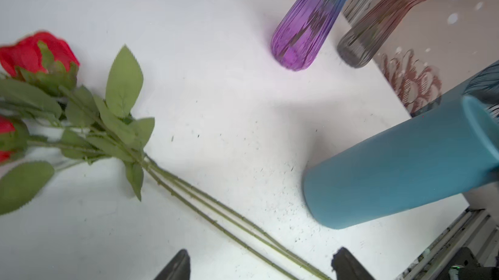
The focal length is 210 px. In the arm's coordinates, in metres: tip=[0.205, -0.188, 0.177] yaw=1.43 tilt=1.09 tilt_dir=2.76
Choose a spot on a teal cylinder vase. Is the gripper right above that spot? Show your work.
Teal cylinder vase: pixel (434, 157)
Spot straight below the gripper: (194, 272)
Error right in the picture ≈ 0.165 m
Error up in the picture ≈ 0.078 m
Picture right, in the arm's axes = (cos(yaw), sin(yaw)) = (cos(1.43), sin(1.43)) = (0.140, 0.990)
Picture up, in the arm's axes = (-sin(yaw), cos(yaw)) = (-0.990, 0.140)
Move = error right * picture right + error up * picture up = 0.165 * (0.140, 0.990) + 0.078 * (-0.990, 0.140) = (-0.054, 0.174) m
Target = tip + move = (0.205, -0.188) + (-0.054, 0.174) = (0.151, -0.014) m
Distance to move = sqrt((-0.054)^2 + 0.174^2) = 0.182 m
Lined up (within 0.02 m)? 0.182 >= 0.02, so no
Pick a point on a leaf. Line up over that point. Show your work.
Leaf: pixel (125, 74)
Spot straight below the gripper: (194, 272)
Error right in the picture ≈ -0.112 m
Error up in the picture ≈ 0.171 m
Picture right, in the arm's axes = (cos(yaw), sin(yaw)) = (cos(1.43), sin(1.43)) = (0.140, 0.990)
Picture up, in the arm's axes = (-sin(yaw), cos(yaw)) = (-0.990, 0.140)
Move = error right * picture right + error up * picture up = -0.112 * (0.140, 0.990) + 0.171 * (-0.990, 0.140) = (-0.185, -0.087) m
Target = tip + move = (0.205, -0.188) + (-0.185, -0.087) = (0.020, -0.275) m
Distance to move = sqrt((-0.185)^2 + (-0.087)^2) = 0.204 m
Already lined up (within 0.02 m)? 0.204 >= 0.02, so no
